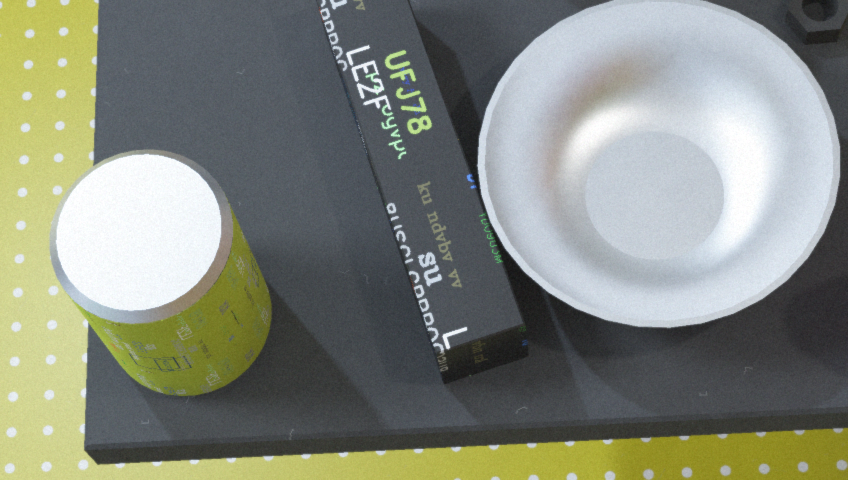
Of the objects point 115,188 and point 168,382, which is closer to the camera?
point 115,188

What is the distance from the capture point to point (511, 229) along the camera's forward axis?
0.85m

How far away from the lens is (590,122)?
89.8 centimetres

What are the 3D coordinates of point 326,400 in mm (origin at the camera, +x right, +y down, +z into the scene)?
(-43, 70, 869)

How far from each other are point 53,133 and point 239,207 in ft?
2.51

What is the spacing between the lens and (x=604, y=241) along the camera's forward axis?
2.888 feet

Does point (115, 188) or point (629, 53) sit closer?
point (115, 188)

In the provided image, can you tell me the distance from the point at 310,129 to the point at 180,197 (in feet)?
0.46

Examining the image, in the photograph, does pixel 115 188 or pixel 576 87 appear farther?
pixel 576 87

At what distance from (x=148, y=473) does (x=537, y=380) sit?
2.362ft

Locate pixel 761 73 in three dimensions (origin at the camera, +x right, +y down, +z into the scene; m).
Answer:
(0.149, -0.073, 0.875)

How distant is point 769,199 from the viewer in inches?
34.39

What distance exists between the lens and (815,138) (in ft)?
2.81

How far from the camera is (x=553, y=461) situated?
1.50m

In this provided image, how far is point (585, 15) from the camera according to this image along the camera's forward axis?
0.87m

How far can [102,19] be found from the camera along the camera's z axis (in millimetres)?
944

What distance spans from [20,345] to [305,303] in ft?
2.42

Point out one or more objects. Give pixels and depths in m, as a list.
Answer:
- box [425,186]: 0.852 m
- nut [817,28]: 0.898 m
